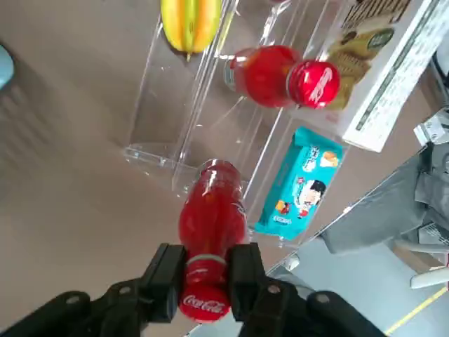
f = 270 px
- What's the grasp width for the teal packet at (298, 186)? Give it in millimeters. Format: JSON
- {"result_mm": 52}
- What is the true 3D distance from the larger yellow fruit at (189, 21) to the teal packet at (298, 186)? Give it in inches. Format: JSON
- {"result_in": 8.7}
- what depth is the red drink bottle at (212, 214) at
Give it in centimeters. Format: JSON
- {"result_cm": 15.5}
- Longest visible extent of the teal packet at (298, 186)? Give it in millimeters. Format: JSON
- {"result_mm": 116}
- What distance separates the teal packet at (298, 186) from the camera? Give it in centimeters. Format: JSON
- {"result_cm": 27.1}
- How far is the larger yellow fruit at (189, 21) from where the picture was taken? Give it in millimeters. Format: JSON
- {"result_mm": 307}
